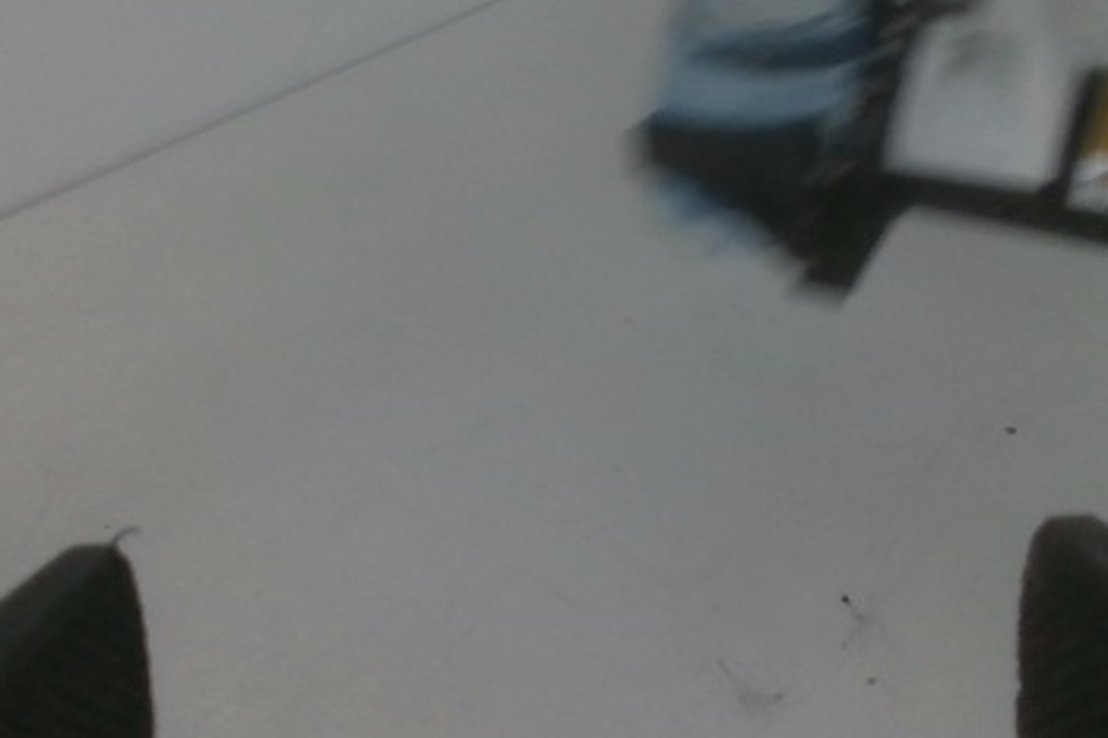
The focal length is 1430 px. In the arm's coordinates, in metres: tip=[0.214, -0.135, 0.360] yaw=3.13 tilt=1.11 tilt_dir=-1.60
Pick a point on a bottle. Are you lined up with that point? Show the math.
Bottle: at (755, 1)
Where the gripper would land, going straight down: below the image
Error right in the image ≈ 0.066 m
Error up in the image ≈ 0.286 m
Image right, in the arm's axes = (cos(yaw), sin(yaw)) = (cos(3.13), sin(3.13)) = (-1.000, 0.012)
Image up, in the arm's axes = (-sin(yaw), cos(yaw)) = (-0.012, -1.000)
Move = error right × image right + error up × image up = 0.066 × (-1.000, 0.012) + 0.286 × (-0.012, -1.000) = (-0.069, -0.285) m
Goal = tip + move = (0.214, -0.135) + (-0.069, -0.285) = (0.145, -0.420) m
Length of the move = √((-0.069)² + (-0.285)²) = 0.293 m
Lined up (within 0.02 m)? 0.293 ≥ 0.02, so no
